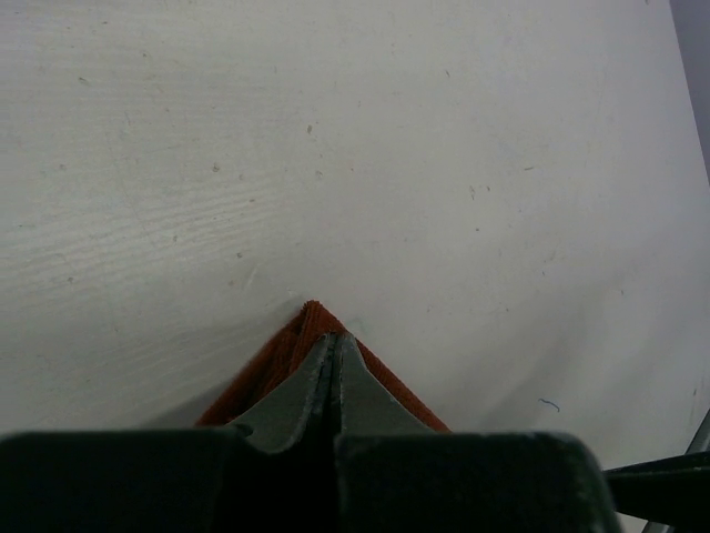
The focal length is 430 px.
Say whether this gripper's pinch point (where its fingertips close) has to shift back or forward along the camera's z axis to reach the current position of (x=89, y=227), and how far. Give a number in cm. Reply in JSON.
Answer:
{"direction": "back", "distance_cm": 2.4}

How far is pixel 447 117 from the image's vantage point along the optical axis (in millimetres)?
228

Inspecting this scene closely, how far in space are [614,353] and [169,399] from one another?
30.5 centimetres

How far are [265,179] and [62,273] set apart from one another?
0.07 m

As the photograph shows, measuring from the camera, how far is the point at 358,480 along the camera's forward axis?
3.1cm

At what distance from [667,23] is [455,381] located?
529mm

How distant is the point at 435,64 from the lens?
22.7 centimetres

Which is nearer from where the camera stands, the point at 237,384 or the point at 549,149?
the point at 237,384

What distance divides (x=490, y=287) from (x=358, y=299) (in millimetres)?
90

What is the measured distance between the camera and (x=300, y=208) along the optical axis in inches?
6.58

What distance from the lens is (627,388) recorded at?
32.0cm

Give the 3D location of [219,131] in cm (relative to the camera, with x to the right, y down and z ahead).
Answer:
(-5.0, -4.8, 15.1)

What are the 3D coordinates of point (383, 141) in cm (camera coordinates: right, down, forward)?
(1.0, -5.9, 19.8)

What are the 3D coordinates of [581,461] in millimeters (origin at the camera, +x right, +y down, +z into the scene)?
(17, 15, 33)

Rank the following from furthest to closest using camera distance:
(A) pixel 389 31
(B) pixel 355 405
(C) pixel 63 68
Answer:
(A) pixel 389 31
(C) pixel 63 68
(B) pixel 355 405

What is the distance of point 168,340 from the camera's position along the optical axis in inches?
5.24

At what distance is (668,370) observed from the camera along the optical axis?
0.37 m

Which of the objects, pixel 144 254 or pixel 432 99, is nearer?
pixel 144 254

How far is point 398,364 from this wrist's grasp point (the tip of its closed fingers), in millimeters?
49

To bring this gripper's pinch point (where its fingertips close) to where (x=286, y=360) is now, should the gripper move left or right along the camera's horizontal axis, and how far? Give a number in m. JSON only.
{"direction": "left", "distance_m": 0.018}

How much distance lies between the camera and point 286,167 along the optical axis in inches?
6.52

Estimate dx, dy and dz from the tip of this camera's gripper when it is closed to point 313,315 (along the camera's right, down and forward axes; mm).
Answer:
(-10, -7, 13)

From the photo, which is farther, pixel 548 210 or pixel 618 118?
pixel 618 118

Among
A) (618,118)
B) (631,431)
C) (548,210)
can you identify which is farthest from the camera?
(618,118)

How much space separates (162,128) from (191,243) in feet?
0.13

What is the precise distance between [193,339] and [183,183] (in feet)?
0.17

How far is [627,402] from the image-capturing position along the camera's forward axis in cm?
31.7
